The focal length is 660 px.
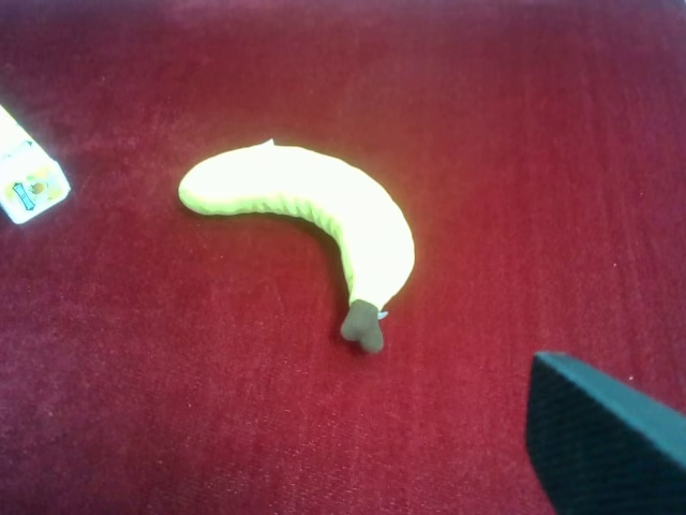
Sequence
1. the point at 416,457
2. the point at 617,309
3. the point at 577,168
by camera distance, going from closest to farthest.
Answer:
the point at 416,457 → the point at 617,309 → the point at 577,168

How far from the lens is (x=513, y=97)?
48.2 cm

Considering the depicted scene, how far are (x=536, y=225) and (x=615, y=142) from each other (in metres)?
0.099

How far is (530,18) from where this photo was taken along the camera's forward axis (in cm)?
53.2

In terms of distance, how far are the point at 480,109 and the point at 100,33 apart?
301 millimetres

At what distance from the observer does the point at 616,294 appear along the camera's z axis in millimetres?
390

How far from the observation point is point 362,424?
0.343m

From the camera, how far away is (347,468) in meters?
0.331

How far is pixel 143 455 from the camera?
335mm

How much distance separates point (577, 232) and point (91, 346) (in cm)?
29.7

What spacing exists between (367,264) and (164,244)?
0.129 metres

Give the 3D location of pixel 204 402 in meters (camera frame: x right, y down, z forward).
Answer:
(-0.077, 0.070, 0.350)

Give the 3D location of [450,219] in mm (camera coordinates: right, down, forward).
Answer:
(64, -33, 418)

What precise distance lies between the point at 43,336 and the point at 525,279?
279mm

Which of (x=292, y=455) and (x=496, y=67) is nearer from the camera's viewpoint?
(x=292, y=455)

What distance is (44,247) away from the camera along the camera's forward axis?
0.405m

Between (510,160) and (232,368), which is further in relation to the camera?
(510,160)

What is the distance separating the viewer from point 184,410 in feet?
1.140

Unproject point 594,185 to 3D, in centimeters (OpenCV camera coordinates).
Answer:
(16.1, -5.6, 43.7)

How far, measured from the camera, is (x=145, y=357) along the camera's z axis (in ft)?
1.194

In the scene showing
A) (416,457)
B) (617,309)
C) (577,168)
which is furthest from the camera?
(577,168)

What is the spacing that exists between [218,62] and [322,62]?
0.079m
